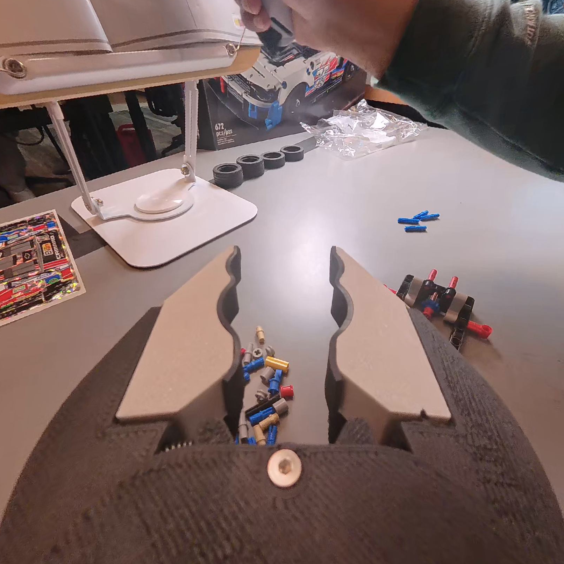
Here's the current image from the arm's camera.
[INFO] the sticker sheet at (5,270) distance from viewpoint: 29.0 cm
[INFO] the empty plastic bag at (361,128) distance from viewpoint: 55.8 cm
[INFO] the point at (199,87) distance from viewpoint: 47.3 cm
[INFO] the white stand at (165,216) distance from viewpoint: 34.5 cm
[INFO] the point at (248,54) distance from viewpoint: 32.6 cm
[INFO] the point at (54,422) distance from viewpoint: 6.2 cm
